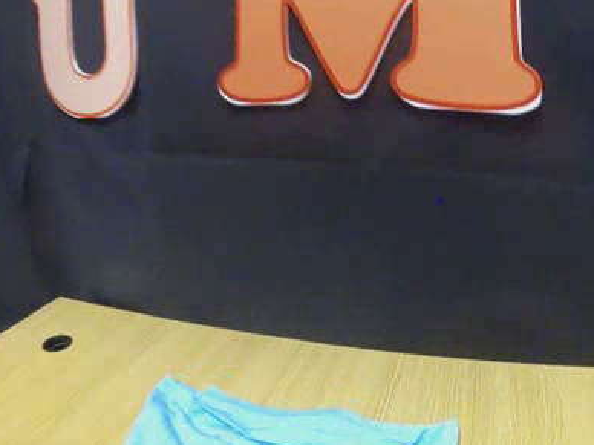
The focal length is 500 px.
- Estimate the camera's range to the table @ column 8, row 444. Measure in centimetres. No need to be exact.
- 45 centimetres.
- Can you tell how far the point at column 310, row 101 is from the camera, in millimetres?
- 529 millimetres.
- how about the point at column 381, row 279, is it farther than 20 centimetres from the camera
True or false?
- True.
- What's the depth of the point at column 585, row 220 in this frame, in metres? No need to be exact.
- 0.46 metres.
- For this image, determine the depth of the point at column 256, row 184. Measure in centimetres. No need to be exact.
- 60 centimetres.
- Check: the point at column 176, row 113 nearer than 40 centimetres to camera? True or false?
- False.
